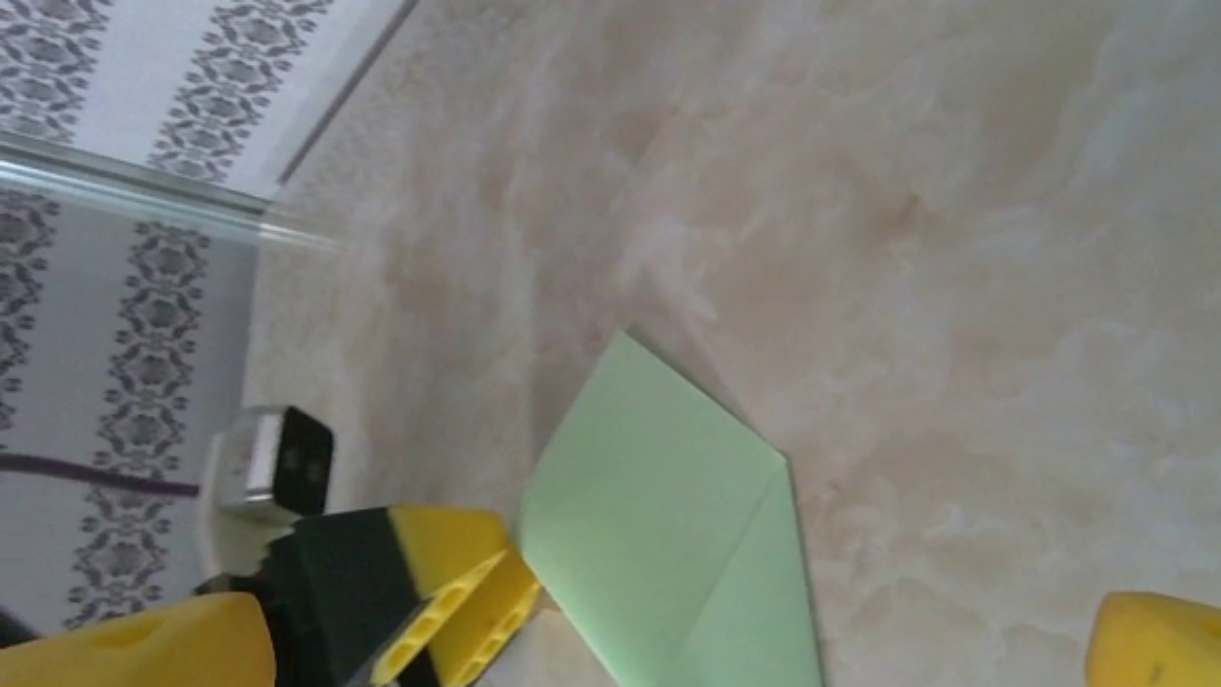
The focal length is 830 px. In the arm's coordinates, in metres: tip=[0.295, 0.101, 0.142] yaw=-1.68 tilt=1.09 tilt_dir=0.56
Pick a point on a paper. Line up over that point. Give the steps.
Paper: pixel (660, 518)
Spot straight below the gripper: (1157, 613)
Error right in the image ≈ -0.163 m
Error up in the image ≈ 0.031 m
Image right, in the arm's axes = (cos(yaw), sin(yaw)) = (cos(-1.68), sin(-1.68)) = (-0.109, -0.994)
Image up, in the arm's axes = (-sin(yaw), cos(yaw)) = (0.994, -0.109)
Move = error right × image right + error up × image up = -0.163 × (-0.109, -0.994) + 0.031 × (0.994, -0.109) = (0.049, 0.159) m
Target = tip + move = (0.295, 0.101) + (0.049, 0.159) = (0.344, 0.260) m
Distance to move = √(0.049² + 0.159²) = 0.166 m
Already lined up (within 0.02 m)? 0.166 ≥ 0.02, so no
